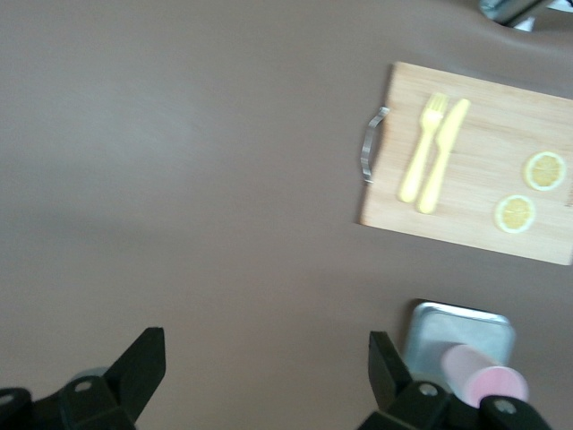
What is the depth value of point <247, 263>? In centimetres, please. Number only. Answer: 53.3
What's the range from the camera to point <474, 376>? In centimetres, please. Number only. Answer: 43.4
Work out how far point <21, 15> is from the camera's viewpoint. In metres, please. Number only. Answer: 0.486
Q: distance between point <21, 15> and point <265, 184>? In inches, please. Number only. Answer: 16.3
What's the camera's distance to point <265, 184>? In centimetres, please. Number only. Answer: 52.0
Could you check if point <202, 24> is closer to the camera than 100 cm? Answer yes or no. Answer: yes
